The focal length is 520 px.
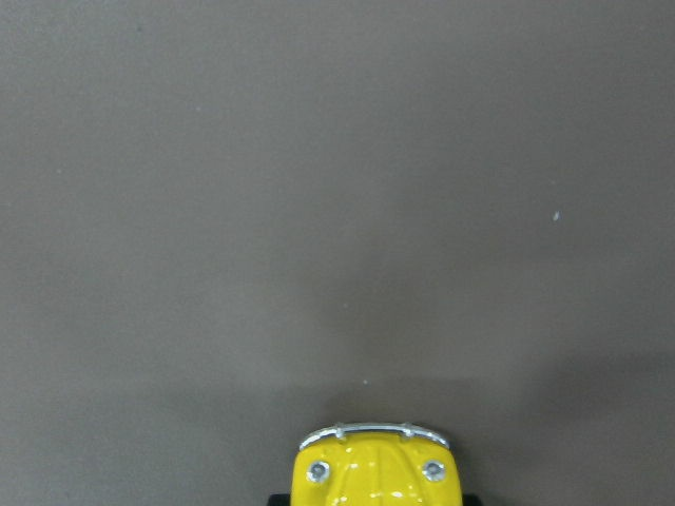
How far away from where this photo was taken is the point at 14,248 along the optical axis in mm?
157

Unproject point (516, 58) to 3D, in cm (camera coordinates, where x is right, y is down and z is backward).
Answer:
(3.6, -5.2, -13.8)

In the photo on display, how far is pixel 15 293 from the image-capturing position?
16.0cm

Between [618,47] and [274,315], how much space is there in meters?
0.122

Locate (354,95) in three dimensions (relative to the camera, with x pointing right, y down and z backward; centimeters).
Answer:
(-0.8, -4.3, -14.2)

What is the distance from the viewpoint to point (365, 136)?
0.472 feet

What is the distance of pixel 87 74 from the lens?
0.144 m

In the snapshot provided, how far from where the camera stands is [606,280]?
14.9cm

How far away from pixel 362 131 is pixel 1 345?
13.5cm

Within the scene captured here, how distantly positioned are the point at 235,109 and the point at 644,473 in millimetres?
167

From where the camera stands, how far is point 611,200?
0.144 metres

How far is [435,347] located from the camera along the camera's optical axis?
0.156 m

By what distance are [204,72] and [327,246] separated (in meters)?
0.059

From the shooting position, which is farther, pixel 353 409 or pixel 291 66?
pixel 353 409

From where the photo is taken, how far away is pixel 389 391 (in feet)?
0.526

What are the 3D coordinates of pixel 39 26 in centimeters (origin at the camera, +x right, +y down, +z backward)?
(-9.6, -6.3, -14.2)

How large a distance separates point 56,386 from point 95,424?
0.018 metres

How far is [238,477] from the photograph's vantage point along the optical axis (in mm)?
170

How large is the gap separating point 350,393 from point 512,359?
51 mm

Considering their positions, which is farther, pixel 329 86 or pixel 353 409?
pixel 353 409
